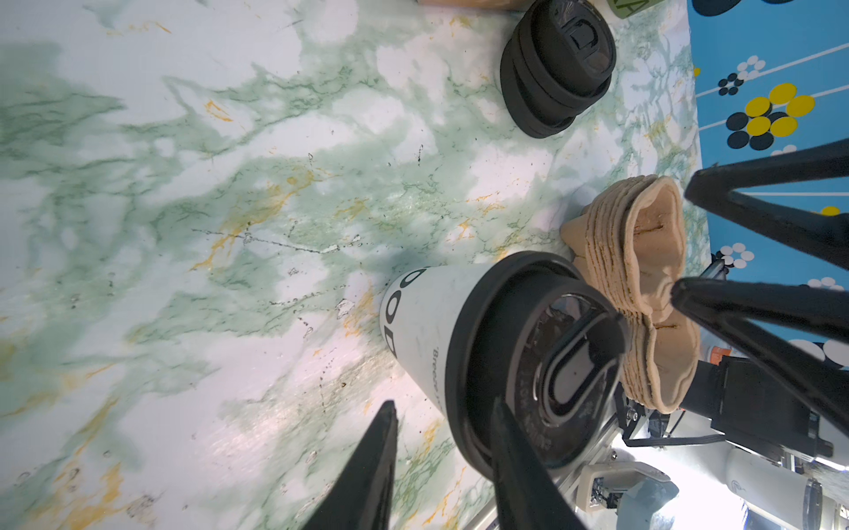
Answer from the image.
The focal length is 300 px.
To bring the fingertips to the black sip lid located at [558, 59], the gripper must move 8.8 cm to the right, 10.4 cm up and 19.0 cm forward.
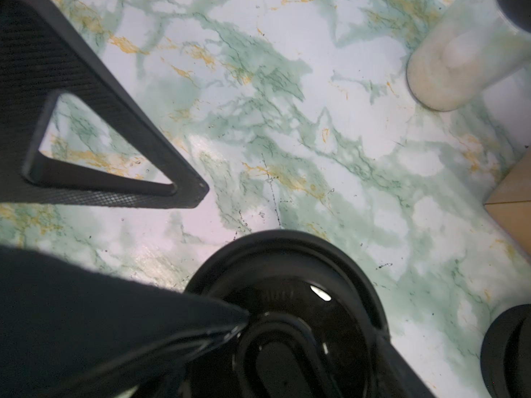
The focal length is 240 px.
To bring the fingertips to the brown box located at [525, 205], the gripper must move 18.4 cm to the right, 0.8 cm up and 9.4 cm forward.
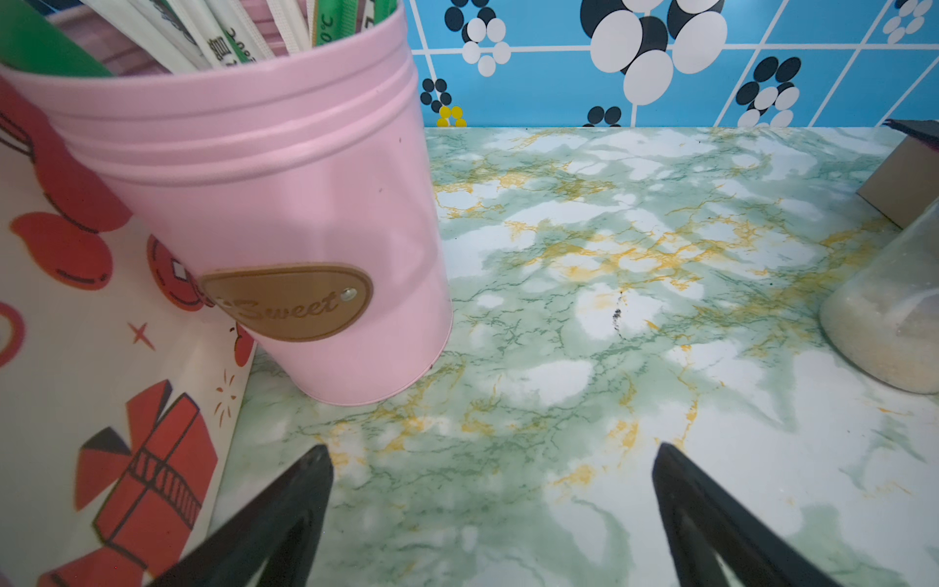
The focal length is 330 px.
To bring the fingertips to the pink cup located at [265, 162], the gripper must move 5.6 cm to the left, 7.4 cm up and 2.5 cm forward.
